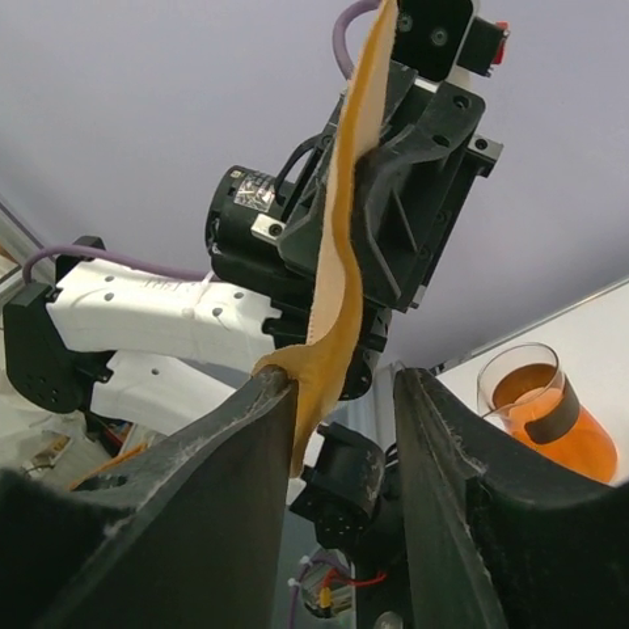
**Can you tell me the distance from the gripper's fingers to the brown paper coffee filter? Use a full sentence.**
The gap between the jaw tips and the brown paper coffee filter is about 1.2 centimeters.

